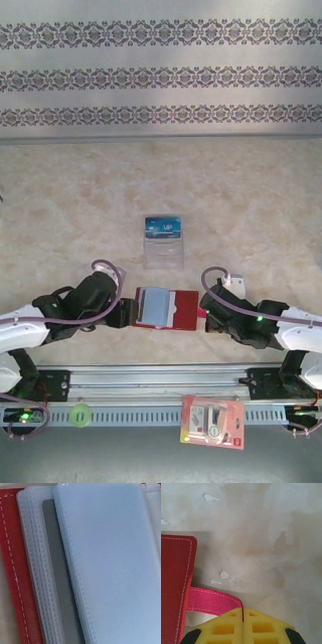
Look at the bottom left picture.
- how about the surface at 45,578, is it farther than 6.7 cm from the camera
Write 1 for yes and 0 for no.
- 1
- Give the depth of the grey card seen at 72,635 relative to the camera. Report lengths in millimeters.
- I'd say 133 mm.
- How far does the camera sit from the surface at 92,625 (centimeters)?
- 12.9 cm, roughly.
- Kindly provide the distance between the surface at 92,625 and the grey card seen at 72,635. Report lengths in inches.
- Approximately 0.4 in.
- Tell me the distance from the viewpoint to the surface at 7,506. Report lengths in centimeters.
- 12.6 cm or so.
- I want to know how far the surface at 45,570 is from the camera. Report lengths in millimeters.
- Roughly 128 mm.
